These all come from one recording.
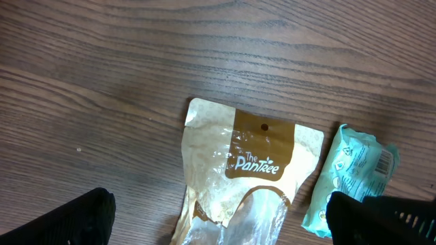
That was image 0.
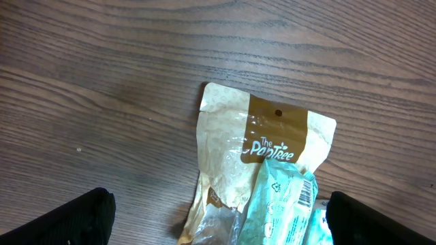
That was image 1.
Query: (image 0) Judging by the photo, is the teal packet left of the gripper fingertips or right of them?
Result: right
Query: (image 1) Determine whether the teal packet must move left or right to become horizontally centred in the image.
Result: left
